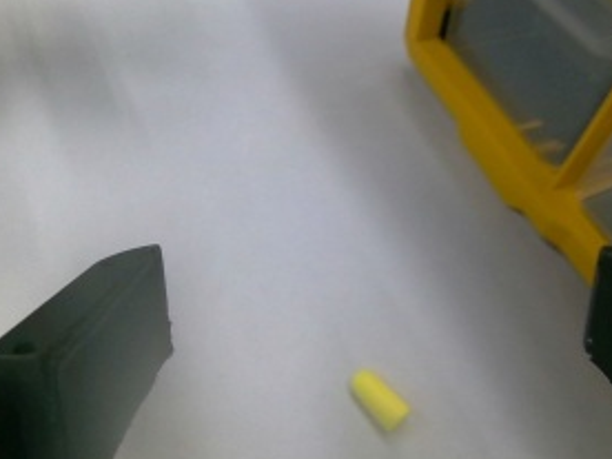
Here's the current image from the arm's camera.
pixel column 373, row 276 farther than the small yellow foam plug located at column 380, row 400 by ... 3.9cm.
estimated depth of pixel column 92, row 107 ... 28.2cm.
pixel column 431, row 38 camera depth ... 27.5cm.
